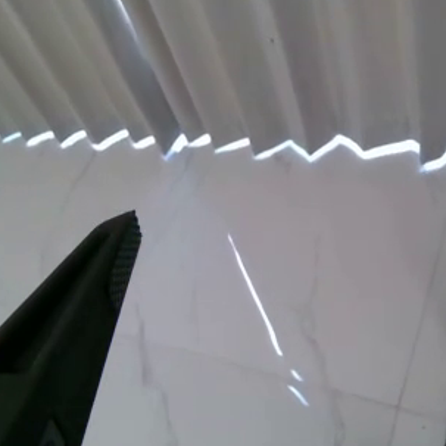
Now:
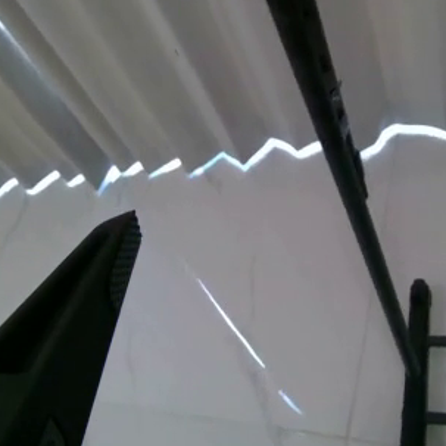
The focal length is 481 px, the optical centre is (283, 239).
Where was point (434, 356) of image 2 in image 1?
out of view
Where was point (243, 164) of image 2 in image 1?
[309, 154]
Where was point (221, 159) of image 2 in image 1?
[288, 147]
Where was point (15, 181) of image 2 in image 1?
[83, 134]
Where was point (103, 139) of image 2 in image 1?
[180, 108]
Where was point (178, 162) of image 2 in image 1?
[247, 142]
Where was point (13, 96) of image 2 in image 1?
[108, 54]
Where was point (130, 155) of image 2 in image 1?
[201, 127]
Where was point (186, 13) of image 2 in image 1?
[292, 4]
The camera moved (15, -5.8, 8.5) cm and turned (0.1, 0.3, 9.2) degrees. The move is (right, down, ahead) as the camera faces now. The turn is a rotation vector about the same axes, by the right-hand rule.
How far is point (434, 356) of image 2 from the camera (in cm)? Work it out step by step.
Match in image 1: out of view, so can't triangulate
Estimated depth ≈ 85.0 cm
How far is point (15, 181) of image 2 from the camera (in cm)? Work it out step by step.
Match in image 1: (83, 134)
Lens distortion: small
Corrected for the turn = (83, 134) rotated by (-0.1, -0.3, -9.2) degrees = (66, 168)
Parallax in x = 66 - 15 = 51 px
Pixels from centre = 66 - 283 = -217 px
Depth = (focal length × move right - pixels from centre × move ahead) / parallax = (481 × 15 - (-217) × 8.5) / 51 = (7215 - (-1844.5)) / 51 = 9059.5 / 51 = 177.6 cm
